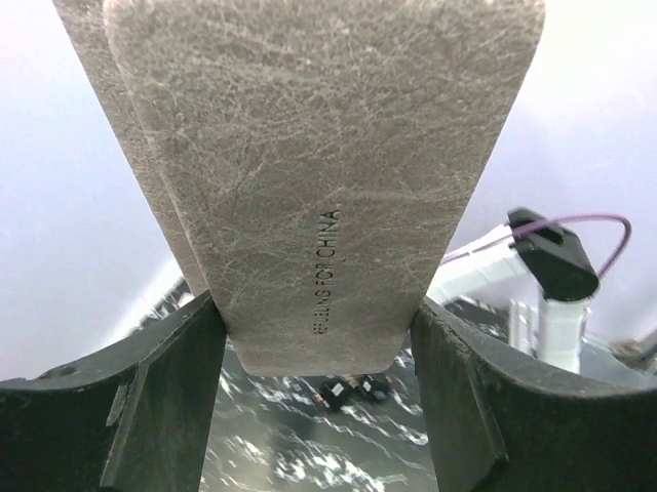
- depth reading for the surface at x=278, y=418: 26 inches.
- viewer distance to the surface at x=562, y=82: 26 inches.
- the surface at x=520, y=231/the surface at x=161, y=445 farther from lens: The surface at x=520, y=231.
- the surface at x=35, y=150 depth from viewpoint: 18 inches.
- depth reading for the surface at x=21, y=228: 18 inches.
